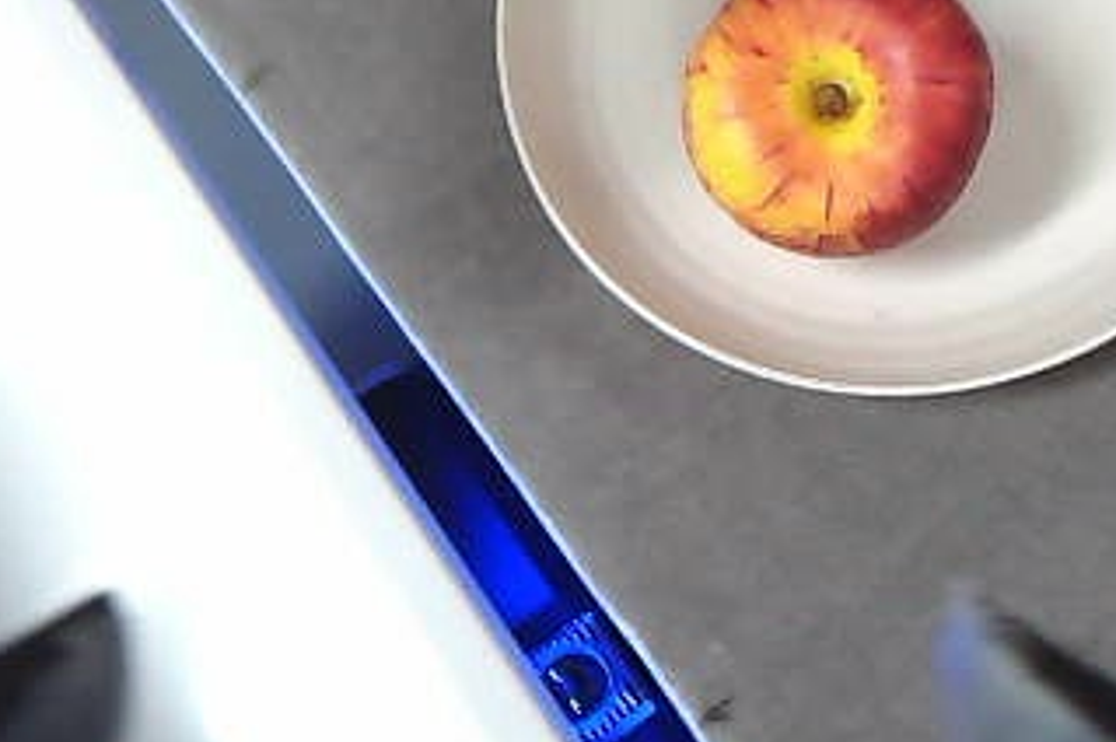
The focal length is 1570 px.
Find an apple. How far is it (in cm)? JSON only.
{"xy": [837, 78], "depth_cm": 35.0}
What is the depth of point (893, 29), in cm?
34.6
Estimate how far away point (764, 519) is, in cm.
39.7
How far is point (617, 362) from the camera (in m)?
0.413
